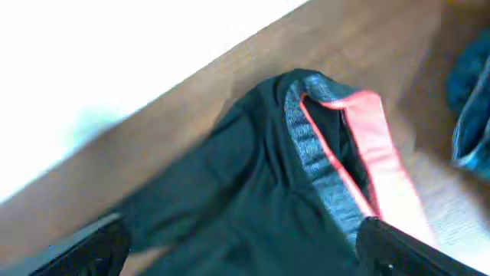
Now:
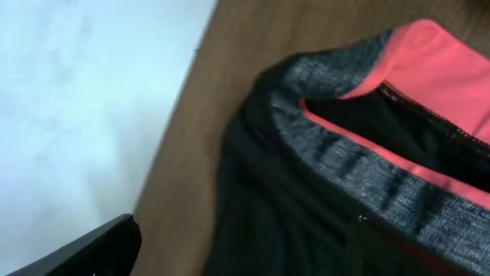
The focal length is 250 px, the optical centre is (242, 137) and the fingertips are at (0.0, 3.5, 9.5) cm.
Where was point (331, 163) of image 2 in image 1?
[297, 132]
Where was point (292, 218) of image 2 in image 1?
[264, 145]
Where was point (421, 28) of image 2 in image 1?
[374, 98]
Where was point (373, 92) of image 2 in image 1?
[336, 110]
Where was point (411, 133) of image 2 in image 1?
[340, 140]
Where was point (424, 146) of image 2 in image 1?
[341, 149]
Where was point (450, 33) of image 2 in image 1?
[383, 108]
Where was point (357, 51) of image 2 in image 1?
[342, 88]
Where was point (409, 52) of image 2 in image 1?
[363, 105]
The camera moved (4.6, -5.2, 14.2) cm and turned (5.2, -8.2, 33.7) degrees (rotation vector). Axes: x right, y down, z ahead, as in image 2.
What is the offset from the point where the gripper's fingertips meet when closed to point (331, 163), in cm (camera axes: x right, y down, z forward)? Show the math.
Same point in image 1: (297, 132)
Lens distortion: small
With the camera's turn undone = (297, 132) rotated by (-5.2, 8.2, -33.7) degrees = (328, 112)
Shift in y = 112 - 163 = -51 px
Pixels from centre = 112 - 137 = -25 px
Depth = (focal length * move down - pixels from centre * move ahead) / shift = (250 * (-5.2) - (-25) * 14.2) / (-51) = (-1300 - (-355)) / (-51) = -945 / (-51) = 18.5 cm
Right of the camera = (x - centre x) * depth / focal length = (331 - 242) * 18.5 / 250 = 6.6 cm
Down from the camera = (y - centre y) * depth / focal length = (163 - 137) * 18.5 / 250 = 1.9 cm
Offset = (right, down, depth) - fingertips = (6.6, 1.9, 18.5) - (0.0, 3.5, 9.5) = (6.6, -1.6, 9.0) cm
Would closing now pinch that exact spot? no
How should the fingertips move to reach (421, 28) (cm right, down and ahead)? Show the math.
Same point in image 1: (374, 98)
Lens distortion: small
With the camera's turn undone = (374, 98) rotated by (-5.2, 8.2, -33.7) degrees = (376, 37)
Shift in x = 376 - 421 = -45 px
Pixels from centre = 376 - 242 = 134 px
Depth = (focal length * move right - pixels from centre * move ahead) / shift = (250 * 4.6 - 134 * 14.2) / (-45) = (1150 - 1902.8) / (-45) = -752.8 / (-45) = 16.7 cm
Right of the camera ~ 12.1 cm
Down from the camera ~ -7.4 cm
Offset = (right, down, depth) - fingertips = (12.1, -7.4, 16.7) - (0.0, 3.5, 9.5) = (12.1, -10.9, 7.2) cm
Would closing now pinch that exact spot? no
